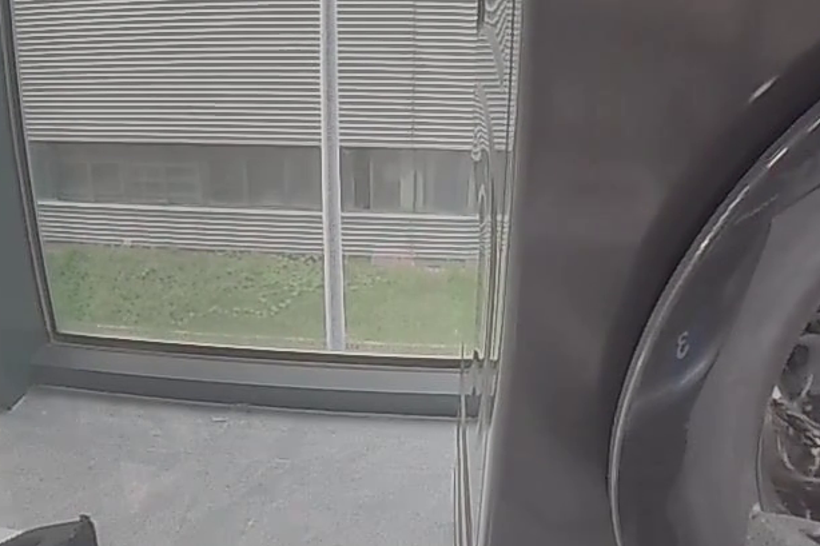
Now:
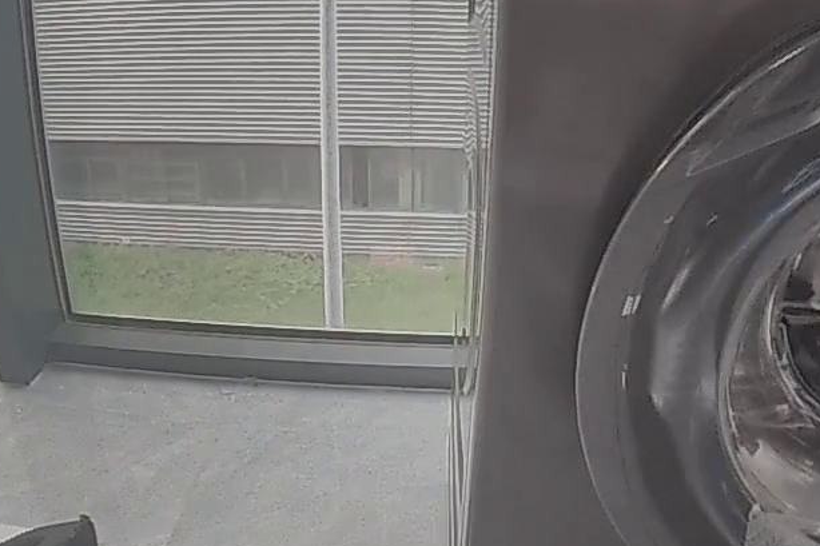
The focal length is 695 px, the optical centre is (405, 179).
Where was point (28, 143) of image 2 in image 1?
[7, 154]
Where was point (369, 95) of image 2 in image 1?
[370, 95]
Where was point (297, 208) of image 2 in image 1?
[297, 210]
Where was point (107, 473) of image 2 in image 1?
[95, 503]
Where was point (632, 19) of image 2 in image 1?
[679, 28]
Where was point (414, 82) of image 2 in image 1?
[417, 83]
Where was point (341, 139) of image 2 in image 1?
[341, 140]
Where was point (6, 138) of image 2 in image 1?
out of view
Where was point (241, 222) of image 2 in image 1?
[234, 239]
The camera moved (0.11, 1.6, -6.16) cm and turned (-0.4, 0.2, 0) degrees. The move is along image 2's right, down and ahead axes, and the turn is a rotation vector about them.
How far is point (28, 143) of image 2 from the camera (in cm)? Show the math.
Match in image 1: (7, 154)
Lens distortion: too large to triangulate
Depth by eye ≈ 107.4 cm
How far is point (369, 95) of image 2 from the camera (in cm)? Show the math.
Match in image 1: (370, 95)
Lens distortion: small
With the camera's turn undone = (370, 95) rotated by (0.4, -0.2, 0) degrees = (368, 90)
Parallax in y = 90 - 95 = -5 px, too small to triangulate
Depth by eye ≈ 105.7 cm
